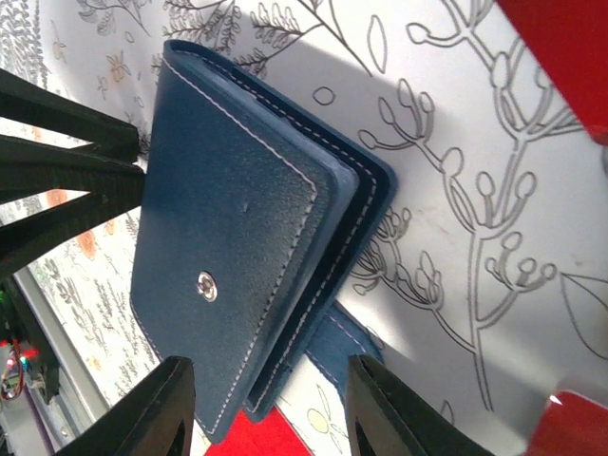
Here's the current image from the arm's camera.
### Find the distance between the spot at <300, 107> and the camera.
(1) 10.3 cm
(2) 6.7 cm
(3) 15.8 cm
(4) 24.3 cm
(1)

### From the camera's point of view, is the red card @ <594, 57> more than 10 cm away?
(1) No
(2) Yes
(1)

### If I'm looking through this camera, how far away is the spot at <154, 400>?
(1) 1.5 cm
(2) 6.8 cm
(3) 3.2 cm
(2)

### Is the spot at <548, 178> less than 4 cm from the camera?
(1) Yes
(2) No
(2)

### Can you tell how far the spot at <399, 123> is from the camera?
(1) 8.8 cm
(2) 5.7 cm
(1)

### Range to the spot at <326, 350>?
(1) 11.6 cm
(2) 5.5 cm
(1)

